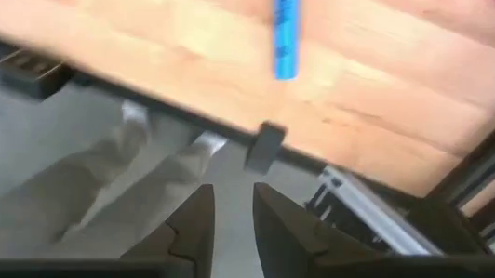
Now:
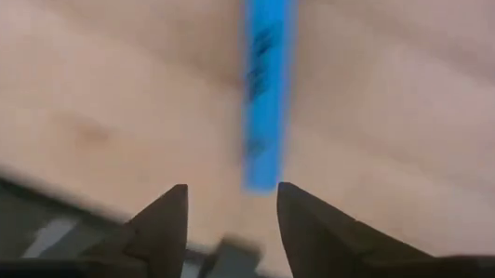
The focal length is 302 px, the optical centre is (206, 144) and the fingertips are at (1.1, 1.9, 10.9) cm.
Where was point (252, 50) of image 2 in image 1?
out of view
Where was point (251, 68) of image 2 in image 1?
[276, 10]
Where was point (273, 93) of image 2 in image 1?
[287, 22]
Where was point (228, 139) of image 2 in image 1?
[264, 53]
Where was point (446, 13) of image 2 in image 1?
out of view
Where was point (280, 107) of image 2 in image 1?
[292, 29]
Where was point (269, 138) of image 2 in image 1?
[287, 46]
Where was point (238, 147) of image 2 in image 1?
[270, 58]
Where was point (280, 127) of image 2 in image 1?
[295, 42]
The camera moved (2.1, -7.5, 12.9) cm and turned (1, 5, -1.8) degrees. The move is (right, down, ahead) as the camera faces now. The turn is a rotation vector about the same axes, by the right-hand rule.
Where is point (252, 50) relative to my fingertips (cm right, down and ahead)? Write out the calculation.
Same point in image 1: out of view, so can't triangulate
Estimated depth ≈ 12.2 cm
Right of the camera = (x - centre x) × depth / focal length = (252 - 206) × 12.2 / 302 = 1.9 cm
Down from the camera = (y - centre y) × depth / focal length = (50 - 144) × 12.2 / 302 = -3.8 cm
Offset = (right, down, depth) - fingertips = (1.9, -3.8, 12.2) - (1.1, 1.9, 10.9) = (0.8, -5.7, 1.3) cm
Is that point where the fingertips would close? no
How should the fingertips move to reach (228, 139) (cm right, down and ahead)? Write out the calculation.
Same point in image 1: (264, 53)
Lens distortion: small
Corrected for the turn = (264, 53) rotated by (-1, -5, 1.8) degrees = (240, 61)
Shift in y = 61 - 139 = -78 px
Pixels from centre = 61 - 144 = -83 px
Depth = (focal length × move down - pixels from centre × move ahead) / shift = (302 × (-7.5) - (-83) × 12.9) / (-78) = (-2265 - (-1070.7)) / (-78) = -1194.3 / (-78) = 15.3 cm
Right of the camera = (x - centre x) × depth / focal length = (228 - 206) × 15.3 / 302 = 1.1 cm
Down from the camera = (y - centre y) × depth / focal length = (139 - 144) × 15.3 / 302 = -0.3 cm
Offset = (right, down, depth) - fingertips = (1.1, -0.3, 15.3) - (1.1, 1.9, 10.9) = (0.0, -2.2, 4.4) cm
Is that point where the fingertips would close? no
